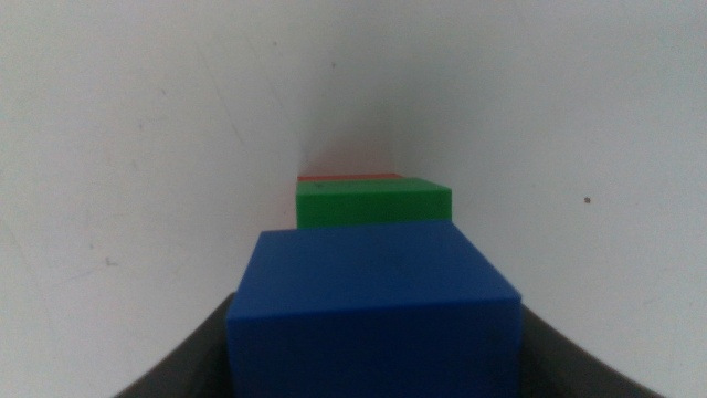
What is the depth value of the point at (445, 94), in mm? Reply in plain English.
Seen from the camera, the point at (445, 94) lies at a depth of 254 millimetres.
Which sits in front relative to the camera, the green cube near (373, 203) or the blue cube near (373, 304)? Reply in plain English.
Of the green cube near (373, 203) and the blue cube near (373, 304), the shallower in depth is the blue cube.
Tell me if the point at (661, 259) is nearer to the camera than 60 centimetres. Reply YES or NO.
YES.
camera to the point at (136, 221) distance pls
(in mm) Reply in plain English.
The distance between the lens and the point at (136, 221) is 248 millimetres.
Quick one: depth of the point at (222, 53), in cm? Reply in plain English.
From the lens, the point at (222, 53) is about 24.0 centimetres away.
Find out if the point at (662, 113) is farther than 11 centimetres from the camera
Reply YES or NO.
YES.
